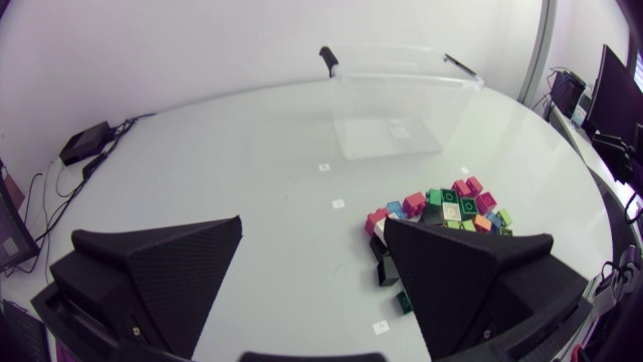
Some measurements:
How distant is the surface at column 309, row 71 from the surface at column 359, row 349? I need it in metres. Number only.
0.701
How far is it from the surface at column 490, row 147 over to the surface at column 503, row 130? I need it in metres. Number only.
0.150
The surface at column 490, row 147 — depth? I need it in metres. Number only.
0.447
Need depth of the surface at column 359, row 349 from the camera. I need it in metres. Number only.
0.197
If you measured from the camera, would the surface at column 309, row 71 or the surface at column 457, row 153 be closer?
surface at column 457, row 153
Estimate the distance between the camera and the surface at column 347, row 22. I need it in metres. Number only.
0.588
